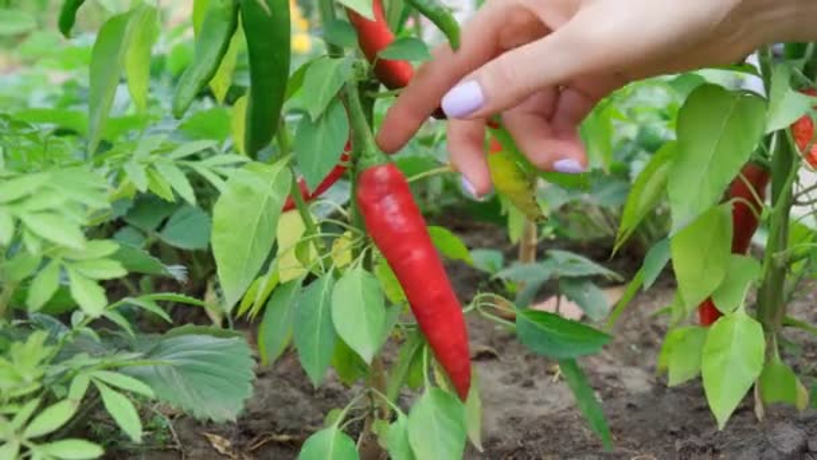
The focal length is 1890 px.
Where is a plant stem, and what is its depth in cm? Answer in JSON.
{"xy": [777, 241], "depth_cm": 99.7}
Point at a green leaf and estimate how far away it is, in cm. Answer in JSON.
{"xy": [246, 225], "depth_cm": 85.5}
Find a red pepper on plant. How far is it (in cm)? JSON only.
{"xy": [409, 249], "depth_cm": 88.2}
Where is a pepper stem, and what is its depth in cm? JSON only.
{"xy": [360, 131], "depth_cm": 88.9}
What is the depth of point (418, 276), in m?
0.885
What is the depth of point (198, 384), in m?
0.868
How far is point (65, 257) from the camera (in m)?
0.766
